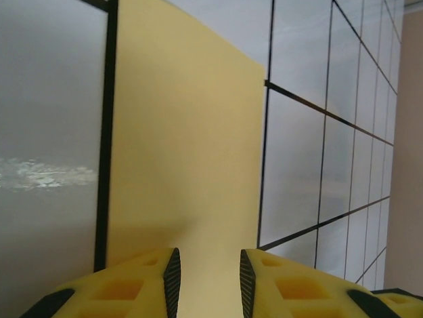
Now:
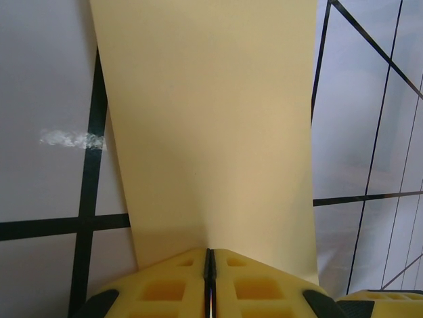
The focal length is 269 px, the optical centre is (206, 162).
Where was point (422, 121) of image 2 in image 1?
[361, 146]
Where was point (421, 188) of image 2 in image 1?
[368, 201]
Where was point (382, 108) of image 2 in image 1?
[323, 148]
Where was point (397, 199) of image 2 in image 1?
[347, 217]
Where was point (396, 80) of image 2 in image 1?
[333, 122]
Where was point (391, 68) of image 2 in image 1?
[327, 115]
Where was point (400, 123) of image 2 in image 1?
[341, 155]
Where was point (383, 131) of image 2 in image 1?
[326, 166]
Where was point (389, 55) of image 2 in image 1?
[323, 106]
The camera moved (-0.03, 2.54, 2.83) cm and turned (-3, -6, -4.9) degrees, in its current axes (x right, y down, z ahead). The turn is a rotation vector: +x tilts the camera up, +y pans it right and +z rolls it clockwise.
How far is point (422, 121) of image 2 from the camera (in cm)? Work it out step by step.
Same point in image 1: (361, 146)
Lens distortion: small
With the camera's turn undone = (361, 146) rotated by (3, 6, 4.9) degrees = (403, 146)
Shift in y = 146 - 121 = 25 px
Pixels from centre = 146 - 162 = -16 px
Depth = (focal length * move down - pixels from centre * move ahead) / shift = (269 * 2.54 - (-16) * 2.83) / 25 = (683.26 - (-45.28)) / 25 = 728.54 / 25 = 29.1 cm
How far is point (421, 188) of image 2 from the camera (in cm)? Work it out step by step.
Same point in image 1: (368, 201)
Lens distortion: small
With the camera's turn undone = (368, 201) rotated by (3, 6, 4.9) degrees = (404, 205)
Shift in x = 404 - 421 = -17 px
Pixels from centre = 404 - 206 = 198 px
Depth = (focal length * move right - pixels from centre * move ahead) / shift = (269 * (-0.03) - 198 * 2.83) / (-17) = (-8.07 - 560.34) / (-17) = -568.41 / (-17) = 33.4 cm
